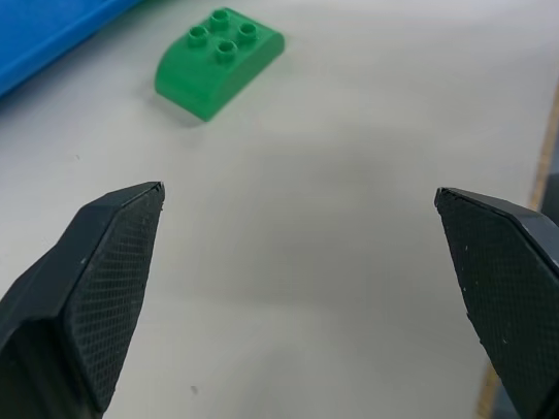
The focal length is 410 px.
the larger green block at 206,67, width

Just about 3.4 cm.

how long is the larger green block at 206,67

Probably 5.2 cm.

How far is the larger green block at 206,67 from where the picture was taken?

It's roughly 17.3 cm from the lens.

